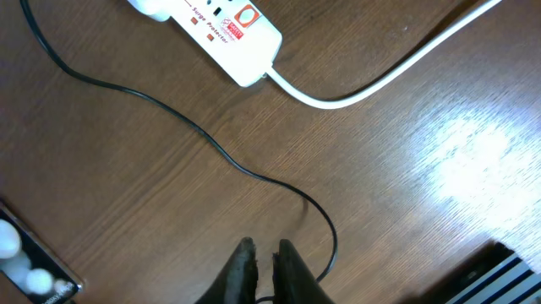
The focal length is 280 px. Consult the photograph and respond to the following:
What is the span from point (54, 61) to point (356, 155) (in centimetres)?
36.6

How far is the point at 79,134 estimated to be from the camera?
0.33m

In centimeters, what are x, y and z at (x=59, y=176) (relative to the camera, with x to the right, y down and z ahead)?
(-26.1, 3.2, 33.9)

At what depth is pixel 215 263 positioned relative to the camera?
0.34m

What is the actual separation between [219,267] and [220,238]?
0.04 meters

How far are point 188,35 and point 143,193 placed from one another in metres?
0.20

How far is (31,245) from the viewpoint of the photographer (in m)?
0.35

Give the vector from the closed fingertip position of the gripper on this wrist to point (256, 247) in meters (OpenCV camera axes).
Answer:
(-0.014, 0.083, 0.242)

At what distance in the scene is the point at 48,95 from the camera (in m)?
0.32

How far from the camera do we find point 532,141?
29.9 cm

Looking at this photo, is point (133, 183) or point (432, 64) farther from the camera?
point (133, 183)

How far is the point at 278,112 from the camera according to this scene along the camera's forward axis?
31.0 cm

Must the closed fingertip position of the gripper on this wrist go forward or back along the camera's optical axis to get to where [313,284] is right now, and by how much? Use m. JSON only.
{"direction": "back", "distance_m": 0.032}

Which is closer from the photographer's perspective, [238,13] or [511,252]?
[238,13]

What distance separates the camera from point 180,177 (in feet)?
1.08

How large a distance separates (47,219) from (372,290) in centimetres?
42.3

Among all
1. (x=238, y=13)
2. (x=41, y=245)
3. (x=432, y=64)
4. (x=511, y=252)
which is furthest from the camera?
(x=41, y=245)

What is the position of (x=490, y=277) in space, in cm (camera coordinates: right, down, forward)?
(25.9, 14.7, 31.6)

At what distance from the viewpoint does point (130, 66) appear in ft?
1.02

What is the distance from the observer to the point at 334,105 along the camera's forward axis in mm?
300

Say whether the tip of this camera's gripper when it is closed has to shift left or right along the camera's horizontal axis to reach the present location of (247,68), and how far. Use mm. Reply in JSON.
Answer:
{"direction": "left", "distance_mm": 21}

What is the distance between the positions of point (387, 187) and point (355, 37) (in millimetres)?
171

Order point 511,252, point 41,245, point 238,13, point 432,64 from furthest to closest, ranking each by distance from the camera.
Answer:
point 41,245 > point 511,252 > point 432,64 > point 238,13

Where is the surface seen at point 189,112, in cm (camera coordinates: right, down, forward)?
(-9.0, -4.4, 31.6)

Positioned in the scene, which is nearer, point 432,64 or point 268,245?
point 432,64

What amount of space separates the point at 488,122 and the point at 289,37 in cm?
23.7

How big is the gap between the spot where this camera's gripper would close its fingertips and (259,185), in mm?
230
